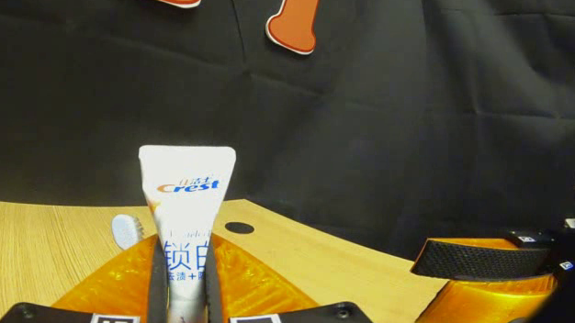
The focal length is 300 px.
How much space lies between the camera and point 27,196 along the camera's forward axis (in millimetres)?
349

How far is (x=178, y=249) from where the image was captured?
0.12 m

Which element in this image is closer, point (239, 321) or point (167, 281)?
point (239, 321)

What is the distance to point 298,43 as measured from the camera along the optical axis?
626 millimetres

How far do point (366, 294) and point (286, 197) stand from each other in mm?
427

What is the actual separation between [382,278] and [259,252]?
0.24 m

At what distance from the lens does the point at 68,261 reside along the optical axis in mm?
289

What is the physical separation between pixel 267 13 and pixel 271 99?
0.22m

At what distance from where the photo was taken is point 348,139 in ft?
2.71

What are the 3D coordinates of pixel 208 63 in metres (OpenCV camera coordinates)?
(-0.140, -0.204, 0.498)

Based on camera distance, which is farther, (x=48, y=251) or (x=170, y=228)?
(x=48, y=251)

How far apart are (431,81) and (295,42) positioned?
1.968 ft

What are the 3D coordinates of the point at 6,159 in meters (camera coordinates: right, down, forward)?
(-0.414, 0.018, 0.298)

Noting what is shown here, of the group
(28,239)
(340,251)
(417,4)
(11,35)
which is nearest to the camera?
(11,35)

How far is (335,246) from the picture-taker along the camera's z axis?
61.2 centimetres

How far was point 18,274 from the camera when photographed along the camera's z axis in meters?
0.21

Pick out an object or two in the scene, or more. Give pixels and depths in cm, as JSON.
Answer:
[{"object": "toothpaste", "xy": [184, 205], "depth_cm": 13.0}]

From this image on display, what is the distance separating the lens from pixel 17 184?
32.9 centimetres
